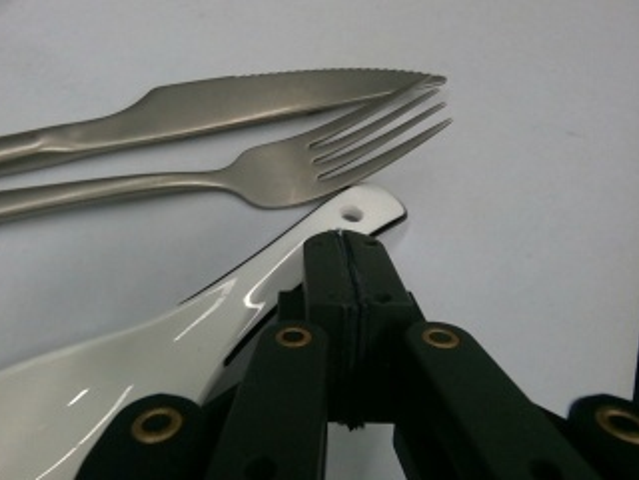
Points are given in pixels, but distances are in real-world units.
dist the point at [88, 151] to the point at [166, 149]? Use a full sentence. Measured in 3D, the distance from the point at [88, 151] to the point at [166, 149] is 0.9 inches.
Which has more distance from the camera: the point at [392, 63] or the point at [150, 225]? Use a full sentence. Between the point at [150, 225] and the point at [392, 63], the greater distance from the camera belongs to the point at [392, 63].
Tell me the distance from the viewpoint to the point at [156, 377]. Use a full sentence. The camera is separated from the point at [156, 377] by 3.3 inches.
